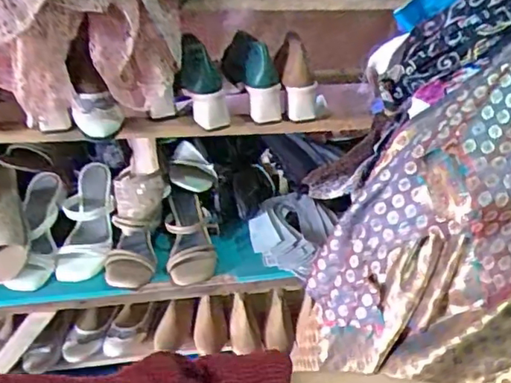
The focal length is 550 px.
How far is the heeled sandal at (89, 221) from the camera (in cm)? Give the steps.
Endpoints: (93, 162), (80, 282)
True span ≈ 22.1 cm
Apparent span = √((93 − 80)² + (282 − 162)²) = 121 px
Distance = focal length × true span / apparent span = 550 × 22.1 / 121 = 100.5 cm
